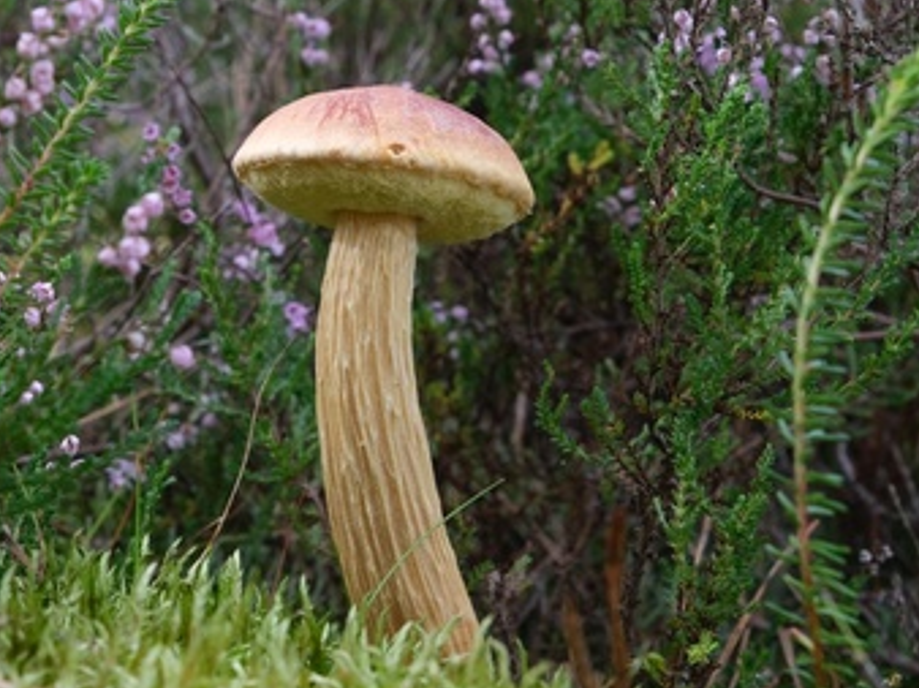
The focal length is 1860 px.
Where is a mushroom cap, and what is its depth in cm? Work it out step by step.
Position in the image: (387, 164)
Endpoints: (243, 145), (528, 183)
Apparent span = √((528 - 243)² + (183 - 145)²) = 288 px
True span ≈ 7.2 cm
Distance from the camera = focal length · true span / apparent span = 1860 · 7.2 / 288 = 46.5 cm
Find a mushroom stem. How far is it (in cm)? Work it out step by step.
Position in the image: (382, 436)
Endpoints: (349, 213), (409, 621)
Apparent span = √((409 - 349)² + (621 - 213)²) = 412 px
True span ≈ 10.8 cm
Distance from the camera = focal length · true span / apparent span = 1860 · 10.8 / 412 = 48.8 cm
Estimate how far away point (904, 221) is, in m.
0.497
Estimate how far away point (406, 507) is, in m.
0.488
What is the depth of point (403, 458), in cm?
48.9
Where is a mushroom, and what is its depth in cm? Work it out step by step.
Position in the image: (371, 327)
Endpoints: (371, 88), (398, 626)
Apparent span = √((398 - 371)² + (626 - 88)²) = 539 px
True span ≈ 14.1 cm
Distance from the camera = focal length · true span / apparent span = 1860 · 14.1 / 539 = 48.7 cm
